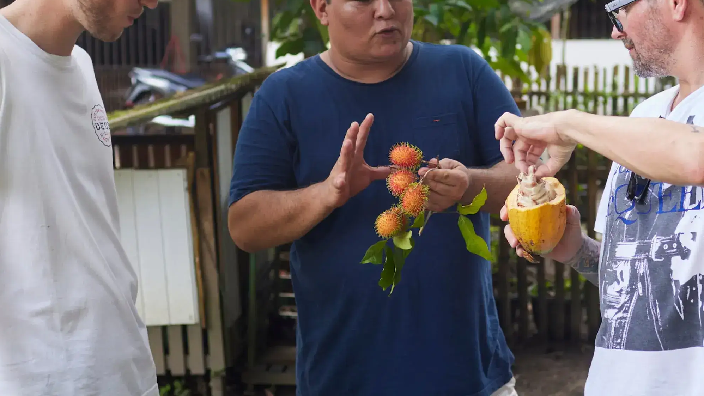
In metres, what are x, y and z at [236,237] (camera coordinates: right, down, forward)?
(-0.31, 0.11, 2.75)

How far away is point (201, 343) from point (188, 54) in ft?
32.2

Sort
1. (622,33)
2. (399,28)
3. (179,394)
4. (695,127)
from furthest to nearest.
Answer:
(179,394), (399,28), (622,33), (695,127)

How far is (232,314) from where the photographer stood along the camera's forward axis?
5.36 meters

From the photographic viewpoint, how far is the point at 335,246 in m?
2.66

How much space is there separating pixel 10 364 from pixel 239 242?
30.6 inches

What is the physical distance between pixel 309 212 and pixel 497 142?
576mm

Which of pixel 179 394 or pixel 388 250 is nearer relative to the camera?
pixel 388 250

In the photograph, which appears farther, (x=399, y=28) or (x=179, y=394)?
(x=179, y=394)

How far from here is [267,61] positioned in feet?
46.9

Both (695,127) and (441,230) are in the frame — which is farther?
(441,230)

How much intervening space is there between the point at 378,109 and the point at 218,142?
265 centimetres

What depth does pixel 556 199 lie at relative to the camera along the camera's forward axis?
2053 millimetres

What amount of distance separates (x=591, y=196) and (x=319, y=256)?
125 inches

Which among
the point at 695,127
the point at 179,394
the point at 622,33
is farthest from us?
the point at 179,394

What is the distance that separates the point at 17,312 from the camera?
6.94 ft

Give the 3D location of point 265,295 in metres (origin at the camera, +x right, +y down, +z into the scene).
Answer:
(-0.47, 0.54, 5.61)

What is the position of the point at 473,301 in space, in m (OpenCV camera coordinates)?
(0.33, 0.28, 2.65)

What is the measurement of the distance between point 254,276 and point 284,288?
582 millimetres

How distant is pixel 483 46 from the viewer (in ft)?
14.0

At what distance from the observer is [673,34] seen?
1.91 m

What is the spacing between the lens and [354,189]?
2.45m

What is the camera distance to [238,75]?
5.19 metres
